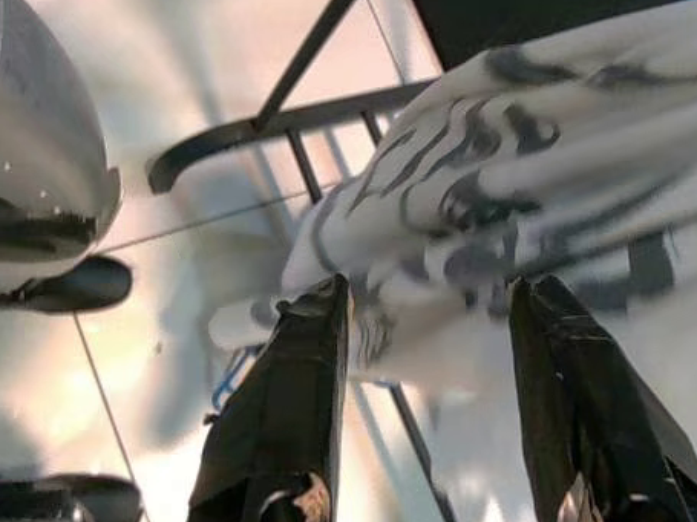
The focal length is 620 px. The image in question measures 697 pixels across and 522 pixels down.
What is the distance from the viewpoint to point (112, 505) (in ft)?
2.249

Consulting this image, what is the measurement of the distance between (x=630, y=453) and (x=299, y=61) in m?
0.554

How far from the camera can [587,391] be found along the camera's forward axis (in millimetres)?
73

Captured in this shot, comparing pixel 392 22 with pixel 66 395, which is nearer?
pixel 66 395

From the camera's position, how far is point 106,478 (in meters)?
0.698

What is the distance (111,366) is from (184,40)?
450 millimetres

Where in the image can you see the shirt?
(567, 173)

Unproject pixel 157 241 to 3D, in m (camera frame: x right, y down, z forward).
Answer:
(-0.241, -0.026, 0.786)

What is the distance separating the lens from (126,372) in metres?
0.734

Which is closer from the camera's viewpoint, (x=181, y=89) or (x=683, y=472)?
(x=683, y=472)

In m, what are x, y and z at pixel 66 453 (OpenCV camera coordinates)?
(-0.305, 0.208, 0.688)

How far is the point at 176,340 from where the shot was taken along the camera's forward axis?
770 mm

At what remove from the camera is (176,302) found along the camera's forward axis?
78.0cm

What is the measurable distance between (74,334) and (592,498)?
2.419 feet

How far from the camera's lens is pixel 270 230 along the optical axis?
2.755 ft

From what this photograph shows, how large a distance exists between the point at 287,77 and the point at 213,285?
1.011ft

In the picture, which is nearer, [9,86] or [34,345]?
[9,86]

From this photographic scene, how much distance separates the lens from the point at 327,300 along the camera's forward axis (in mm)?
96
